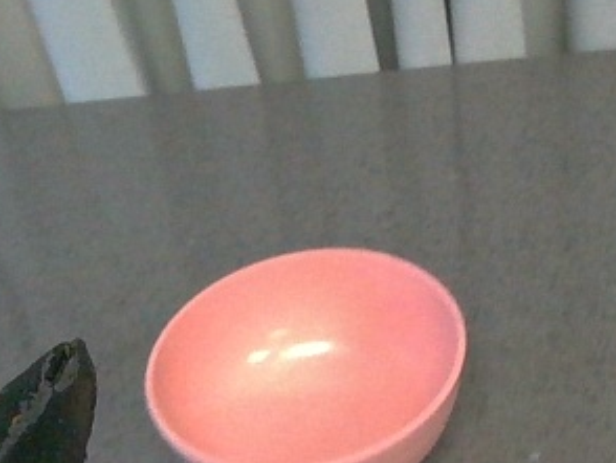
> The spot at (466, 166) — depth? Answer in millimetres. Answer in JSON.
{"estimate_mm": 568}
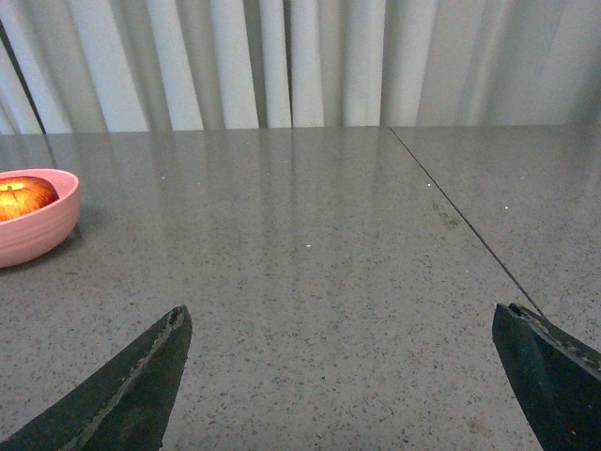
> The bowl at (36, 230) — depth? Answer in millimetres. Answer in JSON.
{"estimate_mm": 307}
